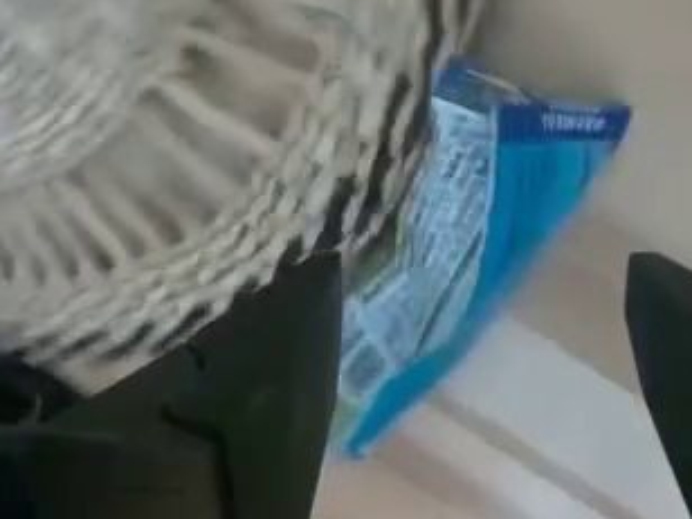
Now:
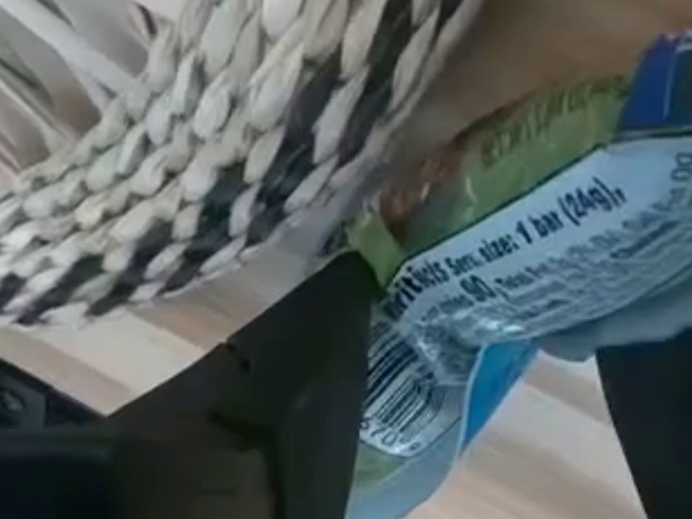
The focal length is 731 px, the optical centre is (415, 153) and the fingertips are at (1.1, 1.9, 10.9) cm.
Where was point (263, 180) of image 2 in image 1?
[313, 248]
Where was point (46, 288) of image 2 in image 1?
[170, 329]
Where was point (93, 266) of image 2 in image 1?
[204, 310]
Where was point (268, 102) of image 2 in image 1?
[317, 202]
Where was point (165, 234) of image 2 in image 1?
[253, 285]
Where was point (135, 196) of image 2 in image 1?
[237, 260]
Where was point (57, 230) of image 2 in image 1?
[183, 286]
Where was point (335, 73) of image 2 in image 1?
[352, 185]
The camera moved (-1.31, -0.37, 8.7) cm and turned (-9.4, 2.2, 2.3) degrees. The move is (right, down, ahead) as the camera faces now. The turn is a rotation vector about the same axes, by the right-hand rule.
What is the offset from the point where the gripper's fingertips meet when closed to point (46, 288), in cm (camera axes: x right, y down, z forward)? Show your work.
In image 1: (170, 329)
Lens distortion: small
Corrected for the turn = (170, 329) rotated by (9.4, -2.2, -2.3) degrees = (150, 217)
Disparity in x = 150 - 46 = 104 px
Pixels from centre = 150 - 415 = -265 px
Depth = (focal length * move right - pixels from centre * move ahead) / disparity = (731 * (-1.31) - (-265) * 8.7) / 104 = (-957.61 - (-2305.5)) / 104 = 1347.89 / 104 = 13.0 cm
Right of the camera = (x - centre x) * depth / focal length = (46 - 415) * 13.0 / 731 = -6.6 cm
Down from the camera = (y - centre y) * depth / focal length = (288 - 153) * 13.0 / 731 = 2.4 cm
Offset = (right, down, depth) - fingertips = (-6.6, 2.4, 13.0) - (1.1, 1.9, 10.9) = (-7.7, 0.5, 2.1) cm
Would closing now pinch that exact spot? no
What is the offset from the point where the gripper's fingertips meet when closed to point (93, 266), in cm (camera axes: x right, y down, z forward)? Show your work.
In image 1: (204, 310)
Lens distortion: small
Corrected for the turn = (204, 310) rotated by (9.4, -2.2, -2.3) degrees = (182, 198)
Disparity in x = 182 - 93 = 89 px
Pixels from centre = 182 - 415 = -233 px
Depth = (focal length * move right - pixels from centre * move ahead) / disparity = (731 * (-1.31) - (-233) * 8.7) / 89 = (-957.61 - (-2027.1)) / 89 = 1069.49 / 89 = 12.0 cm
Right of the camera = (x - centre x) * depth / focal length = (93 - 415) * 12.0 / 731 = -5.3 cm
Down from the camera = (y - centre y) * depth / focal length = (266 - 153) * 12.0 / 731 = 1.9 cm
Offset = (right, down, depth) - fingertips = (-5.3, 1.9, 12.0) - (1.1, 1.9, 10.9) = (-6.4, 0.0, 1.1) cm
Would closing now pinch that exact spot? no
